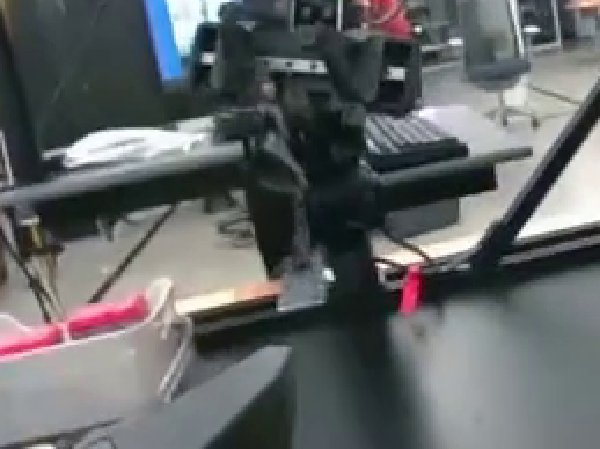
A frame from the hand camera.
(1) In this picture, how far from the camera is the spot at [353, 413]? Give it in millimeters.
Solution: Its depth is about 591 millimeters.
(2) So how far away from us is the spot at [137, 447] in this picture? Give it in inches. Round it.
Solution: That's 3 inches.
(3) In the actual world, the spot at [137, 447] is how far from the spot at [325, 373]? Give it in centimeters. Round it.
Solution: 61 centimeters or so.
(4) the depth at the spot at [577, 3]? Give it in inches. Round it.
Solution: Looks like 162 inches.
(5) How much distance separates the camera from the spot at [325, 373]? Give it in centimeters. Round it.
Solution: Maybe 67 centimeters.
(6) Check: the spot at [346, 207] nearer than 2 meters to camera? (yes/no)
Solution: yes
